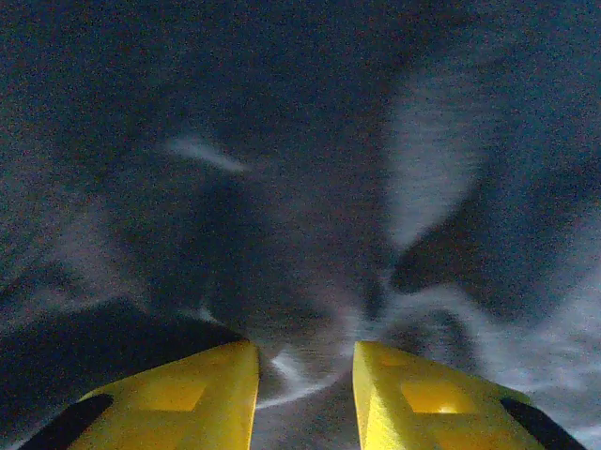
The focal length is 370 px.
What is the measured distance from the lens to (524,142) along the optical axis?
0.266 ft

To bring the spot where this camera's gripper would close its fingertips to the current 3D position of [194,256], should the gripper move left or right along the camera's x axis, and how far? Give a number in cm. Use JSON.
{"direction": "left", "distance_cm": 2.5}

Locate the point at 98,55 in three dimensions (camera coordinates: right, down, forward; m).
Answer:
(-0.032, -0.026, 0.057)

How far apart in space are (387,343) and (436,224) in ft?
0.138

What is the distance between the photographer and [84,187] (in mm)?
67

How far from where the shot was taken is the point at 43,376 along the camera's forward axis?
0.090 metres

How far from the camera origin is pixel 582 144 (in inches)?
3.38

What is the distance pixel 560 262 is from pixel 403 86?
0.259 ft

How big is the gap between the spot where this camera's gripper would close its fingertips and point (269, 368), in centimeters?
1.6

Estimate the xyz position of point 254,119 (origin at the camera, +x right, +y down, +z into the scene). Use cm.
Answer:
(-0.8, -1.9, 6.6)

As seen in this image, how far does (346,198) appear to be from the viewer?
7.8 centimetres

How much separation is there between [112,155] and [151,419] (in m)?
0.045

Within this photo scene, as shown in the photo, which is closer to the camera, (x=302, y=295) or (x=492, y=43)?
(x=492, y=43)

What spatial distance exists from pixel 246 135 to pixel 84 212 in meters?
0.035

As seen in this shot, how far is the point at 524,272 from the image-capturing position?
106 mm

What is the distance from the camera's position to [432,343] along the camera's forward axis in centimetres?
11.3

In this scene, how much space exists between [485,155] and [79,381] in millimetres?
113

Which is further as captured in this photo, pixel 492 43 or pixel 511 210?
pixel 511 210

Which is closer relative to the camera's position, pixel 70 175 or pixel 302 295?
pixel 70 175

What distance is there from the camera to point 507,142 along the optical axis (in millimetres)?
80

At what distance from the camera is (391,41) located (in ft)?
0.210

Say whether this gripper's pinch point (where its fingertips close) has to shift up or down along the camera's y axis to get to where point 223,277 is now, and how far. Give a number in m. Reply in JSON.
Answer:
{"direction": "up", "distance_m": 0.022}

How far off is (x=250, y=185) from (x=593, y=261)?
107 millimetres

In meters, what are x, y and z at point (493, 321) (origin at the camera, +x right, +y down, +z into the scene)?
(0.060, 0.030, 0.113)

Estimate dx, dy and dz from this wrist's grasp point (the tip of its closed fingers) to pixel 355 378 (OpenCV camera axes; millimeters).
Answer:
(12, 4, -3)
